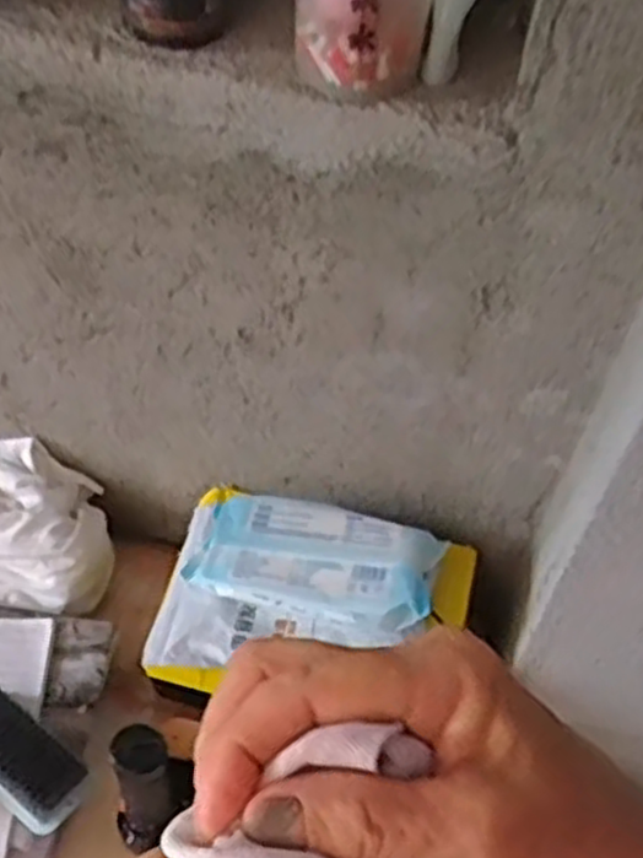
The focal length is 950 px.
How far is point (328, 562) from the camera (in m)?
0.757
